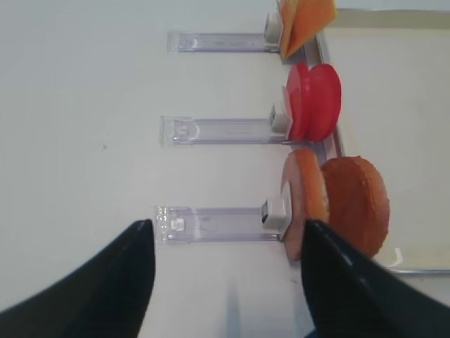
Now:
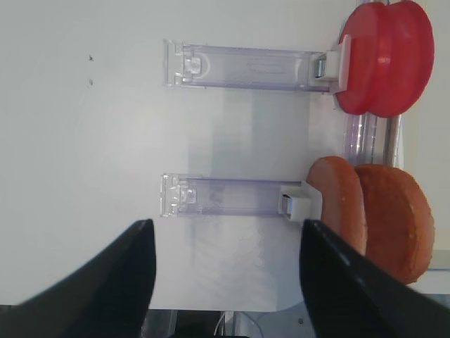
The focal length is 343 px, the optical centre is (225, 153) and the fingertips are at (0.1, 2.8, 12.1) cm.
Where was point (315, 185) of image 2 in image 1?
[284, 180]
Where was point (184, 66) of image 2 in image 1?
[176, 131]
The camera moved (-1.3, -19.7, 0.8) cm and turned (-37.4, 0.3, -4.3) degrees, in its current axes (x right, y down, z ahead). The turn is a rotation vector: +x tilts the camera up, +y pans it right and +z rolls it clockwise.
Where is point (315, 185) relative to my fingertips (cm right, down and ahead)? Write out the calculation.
Match in image 1: (284, 180)
Lens distortion: small
Without the rotation = (284, 180) rotated by (37.4, -0.3, 4.3) degrees = (300, -63)
Disparity in y = -63 − 185 = -248 px
Pixels from centre = -63 − 153 = -216 px
Depth = (focal length × move down − pixels from centre × move ahead) / disparity = (343 × (-19.7) − (-216) × 0.8) / (-248) = (-6757.1 − (-172.8)) / (-248) = -6584.3 / (-248) = 26.5 cm
Right of the camera = (x − centre x) × depth / focal length = (315 − 225) × 26.5 / 343 = 7.0 cm
Down from the camera = (y − centre y) × depth / focal length = (185 − 153) × 26.5 / 343 = 2.5 cm
From the fingertips = (right, down, depth) − fingertips = (7.0, 2.5, 26.5) − (0.1, 2.8, 12.1) = (6.9, -0.3, 14.4) cm
Would closing now pinch that exact spot? no
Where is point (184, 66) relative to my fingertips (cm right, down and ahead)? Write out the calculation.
Match in image 1: (176, 131)
Lens distortion: small
Without the rotation = (176, 131) rotated by (37.4, -0.3, 4.3) degrees = (171, -152)
Disparity in y = -152 − 66 = -218 px
Pixels from centre = -152 − 153 = -305 px
Depth = (focal length × move down − pixels from centre × move ahead) / disparity = (343 × (-19.7) − (-305) × 0.8) / (-218) = (-6757.1 − (-244)) / (-218) = -6513.1 / (-218) = 29.9 cm
Right of the camera = (x − centre x) × depth / focal length = (184 − 225) × 29.9 / 343 = -3.6 cm
Down from the camera = (y − centre y) × depth / focal length = (66 − 153) × 29.9 / 343 = -7.6 cm
From the fingertips = (right, down, depth) − fingertips = (-3.6, -7.6, 29.9) − (0.1, 2.8, 12.1) = (-3.7, -10.4, 17.8) cm
Would closing now pinch that exact spot? no
